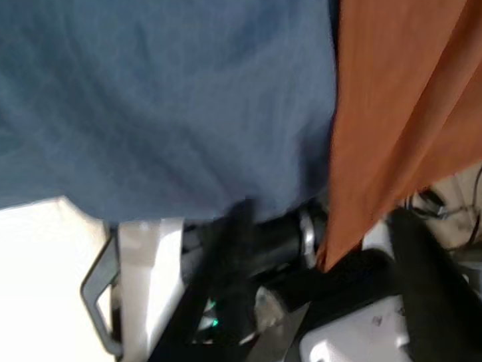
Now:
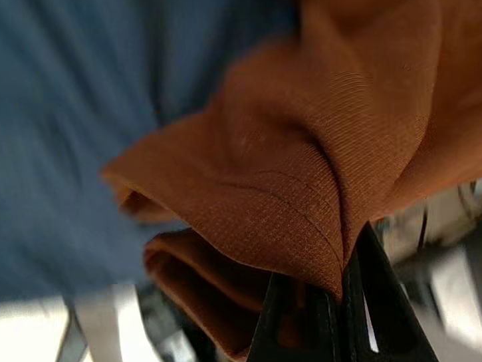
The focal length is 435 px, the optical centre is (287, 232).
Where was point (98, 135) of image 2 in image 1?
[322, 55]
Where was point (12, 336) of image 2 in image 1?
[48, 242]
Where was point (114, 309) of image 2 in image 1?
[156, 238]
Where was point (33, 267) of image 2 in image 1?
[216, 174]
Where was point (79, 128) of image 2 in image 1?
[311, 43]
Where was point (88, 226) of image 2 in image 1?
[270, 145]
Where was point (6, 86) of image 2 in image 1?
out of view
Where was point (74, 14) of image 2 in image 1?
out of view
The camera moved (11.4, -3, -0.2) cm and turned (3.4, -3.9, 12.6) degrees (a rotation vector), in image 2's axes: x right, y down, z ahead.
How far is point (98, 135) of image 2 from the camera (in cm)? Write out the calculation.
Same point in image 1: (322, 55)
Lens distortion: small
With the camera's turn undone = (322, 55) rotated by (-3.4, 3.9, -12.6) degrees = (315, 77)
Parallax in x = 315 - 98 = 217 px
Pixels from centre = 315 - 287 = 28 px
Depth = (focal length × move right - pixels from centre × move ahead) / parallax = (435 × 11.4 - 28 × (-0.2)) / 217 = (4959 - (-5.6)) / 217 = 4964.6 / 217 = 22.9 cm
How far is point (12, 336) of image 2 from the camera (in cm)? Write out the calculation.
Same point in image 1: (48, 242)
Lens distortion: small
With the camera's turn undone = (48, 242) rotated by (-3.4, 3.9, -12.6) degrees = (94, 314)
Parallax in x = 94 - 12 = 82 px
Pixels from centre = 94 - 287 = -193 px
Depth = (focal length × move right - pixels from centre × move ahead) / parallax = (435 × 11.4 - (-193) × (-0.2)) / 82 = (4959 - 38.6) / 82 = 4920.4 / 82 = 60.0 cm
